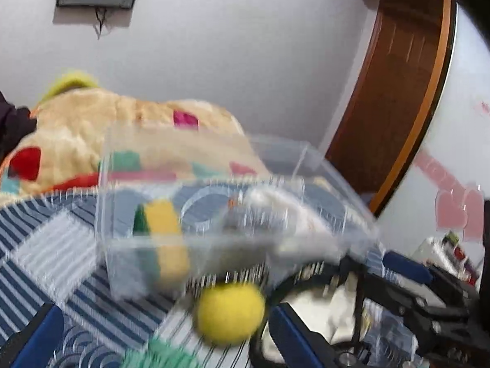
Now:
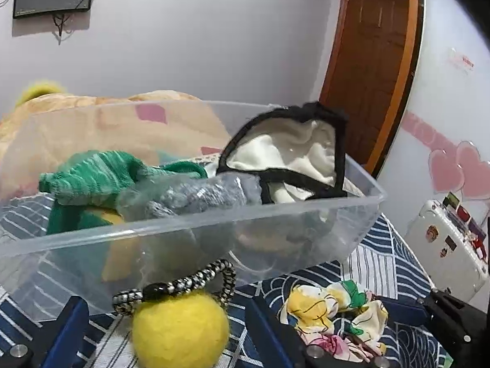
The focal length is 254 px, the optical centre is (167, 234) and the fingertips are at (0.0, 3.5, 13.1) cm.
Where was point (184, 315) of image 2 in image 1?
[236, 299]
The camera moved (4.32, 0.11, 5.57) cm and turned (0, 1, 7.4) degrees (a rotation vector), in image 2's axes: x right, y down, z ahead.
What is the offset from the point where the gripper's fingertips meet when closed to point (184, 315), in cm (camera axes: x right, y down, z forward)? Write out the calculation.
Same point in image 1: (236, 299)
Lens distortion: too large to triangulate
Depth by eye ≈ 10.5 cm
Right of the camera ≈ 0.7 cm
Down from the camera ≈ 3.5 cm
From the fingertips = (right, down, depth) − fingertips = (0.7, 3.5, 10.5) − (0.0, 3.5, 13.1) = (0.7, 0.0, -2.6) cm
Would closing now pinch that exact spot? yes
